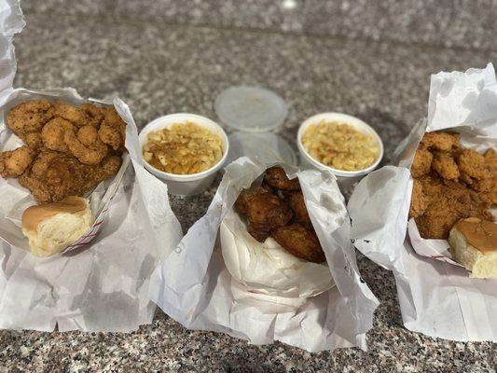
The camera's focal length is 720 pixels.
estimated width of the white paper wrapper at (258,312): 9.2 in
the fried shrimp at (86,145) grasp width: 1.6 in
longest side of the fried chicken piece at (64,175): 4.7 in
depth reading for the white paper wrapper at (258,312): 32.7 in
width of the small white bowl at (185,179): 4.4 in
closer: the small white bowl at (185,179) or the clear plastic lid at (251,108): the small white bowl
